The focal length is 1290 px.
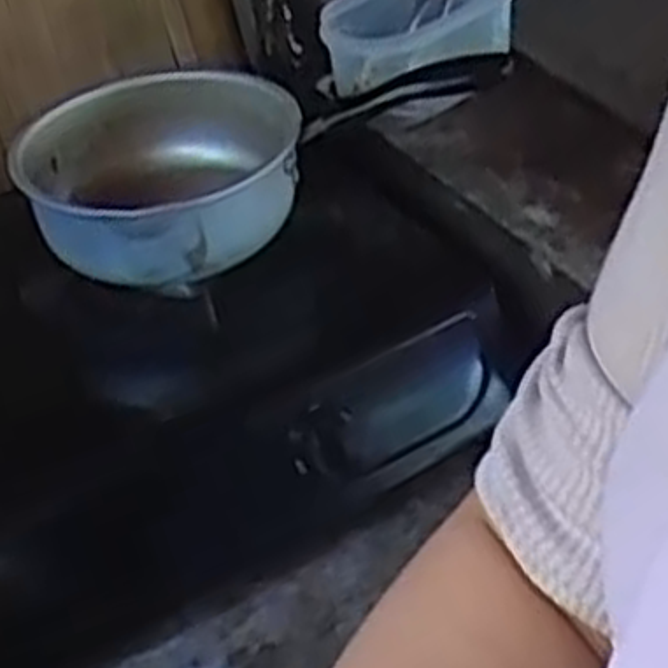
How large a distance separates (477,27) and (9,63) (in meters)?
0.391

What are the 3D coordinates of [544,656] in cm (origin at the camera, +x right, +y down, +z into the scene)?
(5.7, 8.6, 35.9)

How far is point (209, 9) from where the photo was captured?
1.123m

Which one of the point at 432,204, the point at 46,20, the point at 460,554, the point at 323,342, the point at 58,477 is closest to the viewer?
the point at 460,554

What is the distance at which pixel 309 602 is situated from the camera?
78.8 centimetres

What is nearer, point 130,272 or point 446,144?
point 130,272

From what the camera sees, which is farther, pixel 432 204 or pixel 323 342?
pixel 432 204

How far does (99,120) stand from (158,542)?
296mm

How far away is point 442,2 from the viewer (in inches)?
40.07

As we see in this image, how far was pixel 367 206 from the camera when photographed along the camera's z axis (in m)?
0.908

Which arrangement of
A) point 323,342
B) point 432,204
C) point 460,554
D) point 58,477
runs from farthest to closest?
1. point 432,204
2. point 323,342
3. point 58,477
4. point 460,554

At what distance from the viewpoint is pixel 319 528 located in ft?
2.702

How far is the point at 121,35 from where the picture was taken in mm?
1112

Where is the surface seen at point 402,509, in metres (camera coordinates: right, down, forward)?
(0.043, 0.110, 0.831)

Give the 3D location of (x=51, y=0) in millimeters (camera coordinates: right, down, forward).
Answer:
(-230, -271, 1028)

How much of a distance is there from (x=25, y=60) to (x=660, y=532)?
0.897m

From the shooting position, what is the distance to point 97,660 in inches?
30.01

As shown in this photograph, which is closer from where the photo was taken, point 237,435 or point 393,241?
point 237,435

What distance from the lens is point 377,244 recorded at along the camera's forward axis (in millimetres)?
912

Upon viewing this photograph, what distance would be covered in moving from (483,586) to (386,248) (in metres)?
0.561

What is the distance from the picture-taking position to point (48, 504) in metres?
0.758

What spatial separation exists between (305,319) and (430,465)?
12.6 centimetres

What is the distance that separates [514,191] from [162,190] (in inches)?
9.86
